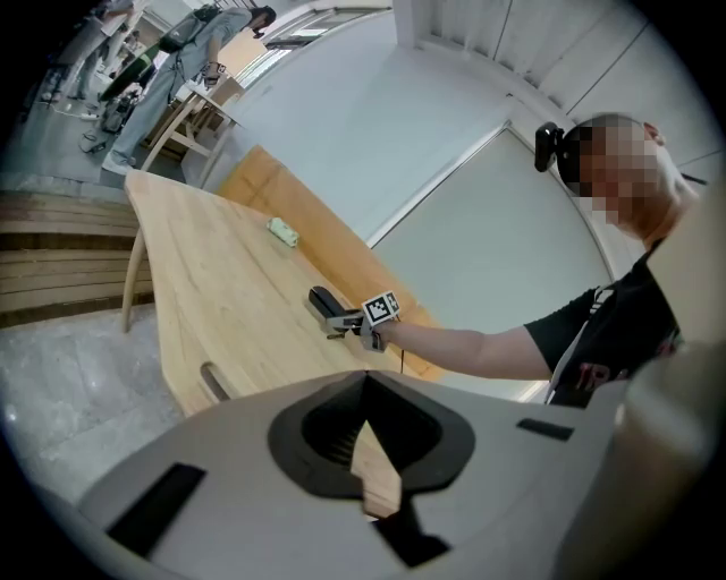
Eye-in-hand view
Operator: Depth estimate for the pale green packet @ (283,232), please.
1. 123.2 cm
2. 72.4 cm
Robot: 2.
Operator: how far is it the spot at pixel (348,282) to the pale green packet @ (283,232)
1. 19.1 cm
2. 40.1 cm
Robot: 2.
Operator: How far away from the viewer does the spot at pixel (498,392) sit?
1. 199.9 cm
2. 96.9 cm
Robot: 2.
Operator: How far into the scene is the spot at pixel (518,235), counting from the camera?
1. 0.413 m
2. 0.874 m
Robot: 2.
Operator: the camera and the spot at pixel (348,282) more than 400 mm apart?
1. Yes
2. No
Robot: 1.
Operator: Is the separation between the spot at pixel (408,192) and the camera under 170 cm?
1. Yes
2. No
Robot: 1.
